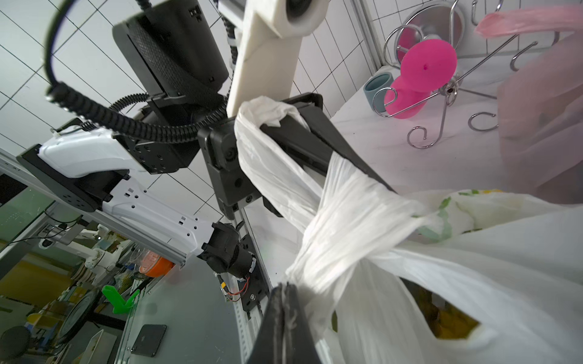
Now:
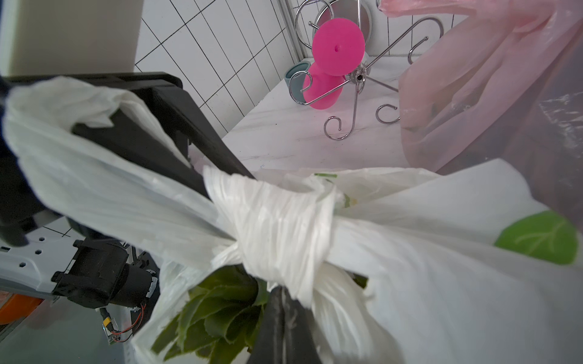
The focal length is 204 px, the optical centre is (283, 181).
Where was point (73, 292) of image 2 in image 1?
[209, 258]
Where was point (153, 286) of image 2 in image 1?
[253, 264]
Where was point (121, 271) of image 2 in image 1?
[234, 249]
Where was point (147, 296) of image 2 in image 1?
[249, 271]
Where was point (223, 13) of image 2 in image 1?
[308, 39]
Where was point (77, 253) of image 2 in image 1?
[213, 232]
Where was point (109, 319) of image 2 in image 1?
[225, 284]
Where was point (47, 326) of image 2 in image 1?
[180, 282]
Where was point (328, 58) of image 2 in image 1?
[416, 76]
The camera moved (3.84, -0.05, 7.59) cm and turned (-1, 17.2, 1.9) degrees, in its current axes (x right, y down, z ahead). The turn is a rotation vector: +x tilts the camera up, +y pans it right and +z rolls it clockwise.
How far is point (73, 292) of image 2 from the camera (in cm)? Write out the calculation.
Same point in image 1: (209, 258)
Lens distortion: small, but non-square pixels can throw off triangulation
Estimated depth ≈ 30.0 cm
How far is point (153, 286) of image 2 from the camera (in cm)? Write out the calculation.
Same point in image 1: (253, 264)
Lens distortion: small, but non-square pixels can throw off triangulation
Estimated depth ≈ 38.6 cm
